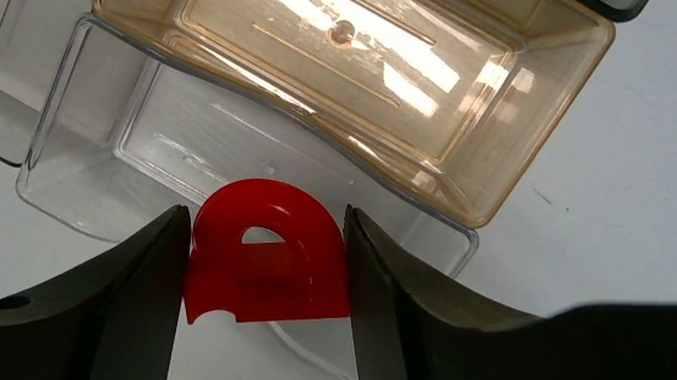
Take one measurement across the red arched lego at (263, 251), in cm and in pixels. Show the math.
True size: about 4.3 cm
Edge pixels: (260, 179), (267, 320)
Size in pixels = sqrt((267 - 260)^2 + (320 - 179)^2) = 141 px
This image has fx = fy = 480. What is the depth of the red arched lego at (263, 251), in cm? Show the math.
Distance = focal length * true size / size in pixels = 480 * 4.3 / 141 = 14.6 cm
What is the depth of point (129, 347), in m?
0.09
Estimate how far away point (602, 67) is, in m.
0.21
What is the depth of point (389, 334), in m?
0.09
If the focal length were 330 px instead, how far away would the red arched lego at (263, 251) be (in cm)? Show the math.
Distance = focal length * true size / size in pixels = 330 * 4.3 / 141 = 10.1 cm
